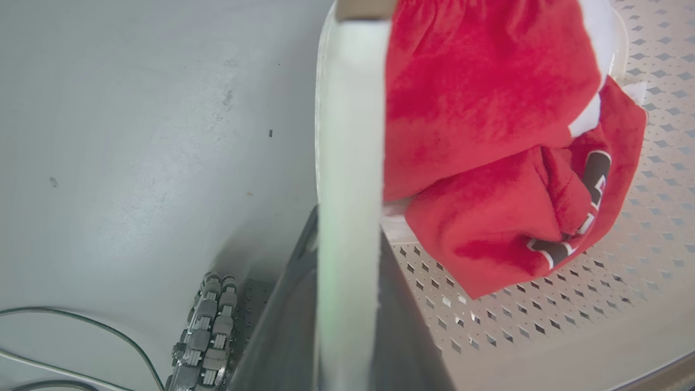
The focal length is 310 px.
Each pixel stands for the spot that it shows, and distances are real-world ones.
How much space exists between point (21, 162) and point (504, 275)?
557 millimetres

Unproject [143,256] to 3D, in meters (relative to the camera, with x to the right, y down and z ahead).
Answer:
(-0.296, 0.089, 0.448)

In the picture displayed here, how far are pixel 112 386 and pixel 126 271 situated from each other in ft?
0.781

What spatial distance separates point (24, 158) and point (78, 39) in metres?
0.169

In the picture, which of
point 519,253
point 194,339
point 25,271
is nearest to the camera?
point 519,253

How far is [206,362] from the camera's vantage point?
33.1 centimetres

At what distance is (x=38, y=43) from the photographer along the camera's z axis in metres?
0.342

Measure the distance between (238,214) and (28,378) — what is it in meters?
0.447

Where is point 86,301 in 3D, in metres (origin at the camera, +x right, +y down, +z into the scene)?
(-0.389, 0.158, 0.451)

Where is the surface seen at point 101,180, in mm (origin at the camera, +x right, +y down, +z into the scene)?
(-325, -20, 403)

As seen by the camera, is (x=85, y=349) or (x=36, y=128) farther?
(x=85, y=349)

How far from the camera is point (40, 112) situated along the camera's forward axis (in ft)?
1.195

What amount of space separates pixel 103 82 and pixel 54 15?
0.087 m

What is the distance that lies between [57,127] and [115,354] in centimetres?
36.3

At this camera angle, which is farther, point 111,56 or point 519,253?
point 111,56

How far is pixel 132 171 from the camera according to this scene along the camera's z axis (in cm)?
40.6

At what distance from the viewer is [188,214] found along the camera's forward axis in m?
0.443

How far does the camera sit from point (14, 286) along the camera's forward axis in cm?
42.4

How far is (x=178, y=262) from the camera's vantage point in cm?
46.2

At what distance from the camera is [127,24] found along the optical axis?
35.6cm

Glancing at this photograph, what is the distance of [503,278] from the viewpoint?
201 millimetres

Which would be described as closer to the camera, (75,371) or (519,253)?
(519,253)

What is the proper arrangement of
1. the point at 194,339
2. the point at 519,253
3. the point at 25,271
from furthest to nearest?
the point at 25,271
the point at 194,339
the point at 519,253
